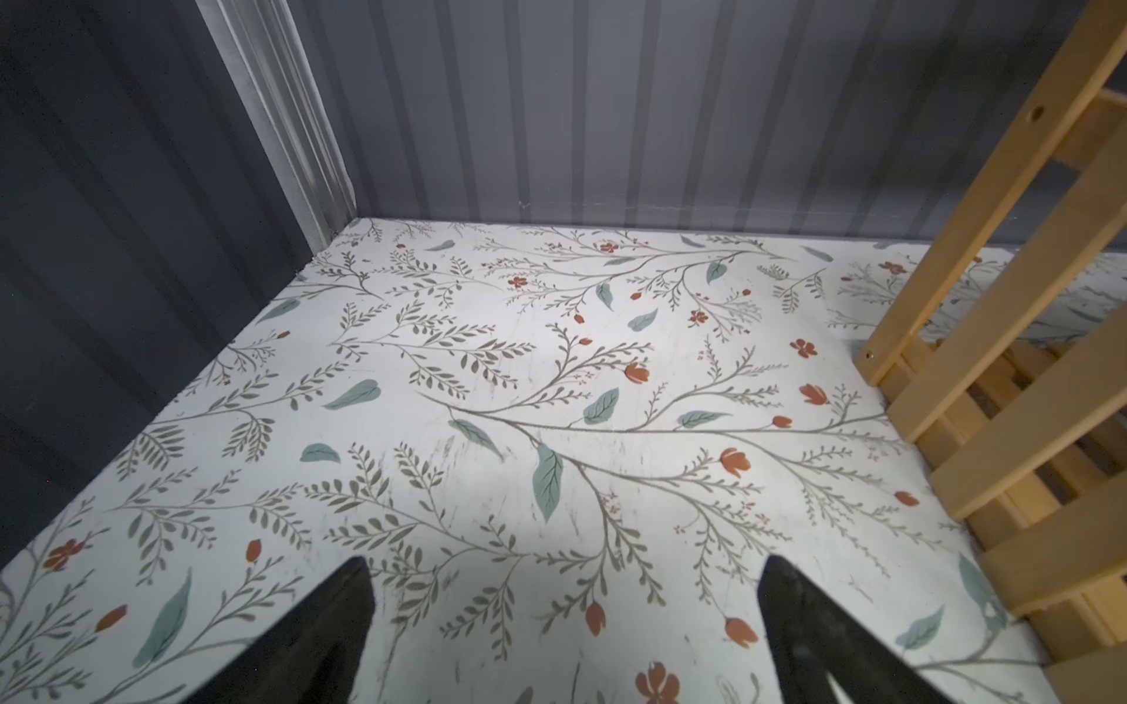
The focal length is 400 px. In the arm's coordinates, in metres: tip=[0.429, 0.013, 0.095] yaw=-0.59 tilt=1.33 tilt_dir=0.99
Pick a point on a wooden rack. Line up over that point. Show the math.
Wooden rack: pixel (1019, 482)
Spot straight below the gripper: (563, 667)
Offset right in the picture ≈ 0.194 m
Offset up in the picture ≈ 0.054 m
Picture right, in the arm's axes = (cos(yaw), sin(yaw)) = (cos(-0.59), sin(-0.59)) = (0.831, -0.556)
Picture up, in the arm's axes = (-sin(yaw), cos(yaw)) = (0.556, 0.831)
Move = offset right × picture right + offset up × picture up = 0.194 × (0.831, -0.556) + 0.054 × (0.556, 0.831) = (0.191, -0.063) m
New position = tip + move = (0.429, 0.013) + (0.191, -0.063) = (0.620, -0.050) m
Distance to move = √(0.191² + (-0.063)²) = 0.201 m
Lined up already (within 0.02 m)? 0.201 ≥ 0.02, so no
